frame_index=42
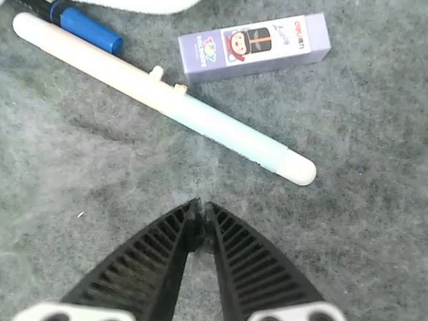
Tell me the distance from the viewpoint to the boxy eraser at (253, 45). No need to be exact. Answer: 130 mm.
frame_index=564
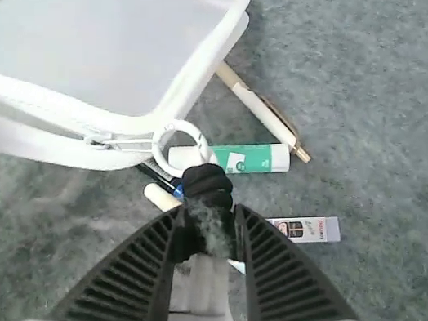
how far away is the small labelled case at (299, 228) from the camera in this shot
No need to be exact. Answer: 246 mm.
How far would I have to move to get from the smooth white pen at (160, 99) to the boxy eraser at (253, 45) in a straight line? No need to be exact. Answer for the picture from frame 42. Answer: 44 mm.
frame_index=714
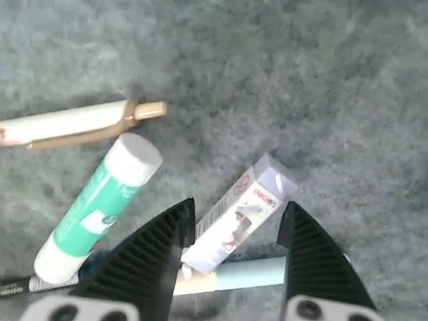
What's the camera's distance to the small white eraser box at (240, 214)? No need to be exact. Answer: 124 mm.
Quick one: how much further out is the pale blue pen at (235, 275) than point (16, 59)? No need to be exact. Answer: 23 mm.
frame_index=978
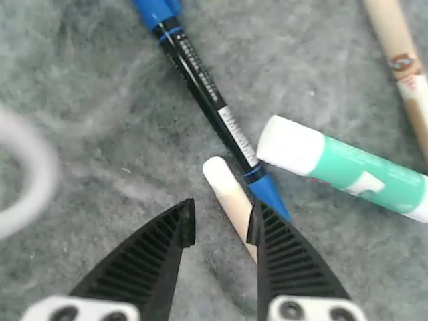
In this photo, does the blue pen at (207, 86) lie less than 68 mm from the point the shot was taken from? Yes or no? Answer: No.
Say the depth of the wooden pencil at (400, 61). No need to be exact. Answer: 128 mm.
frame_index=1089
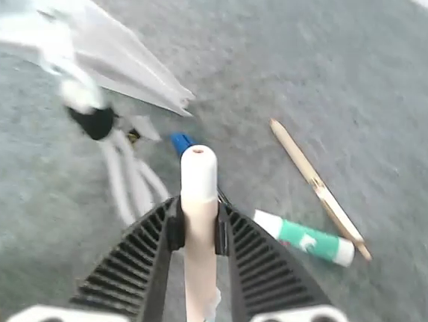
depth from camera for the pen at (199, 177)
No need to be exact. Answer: 119 mm.
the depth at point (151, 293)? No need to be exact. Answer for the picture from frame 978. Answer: 83 mm.
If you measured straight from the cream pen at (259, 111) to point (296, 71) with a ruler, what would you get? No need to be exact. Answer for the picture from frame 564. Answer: 48 mm.
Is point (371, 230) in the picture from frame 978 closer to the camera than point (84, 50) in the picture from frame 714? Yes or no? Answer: No.
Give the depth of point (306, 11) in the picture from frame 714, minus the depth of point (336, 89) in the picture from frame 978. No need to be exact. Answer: -29 mm.
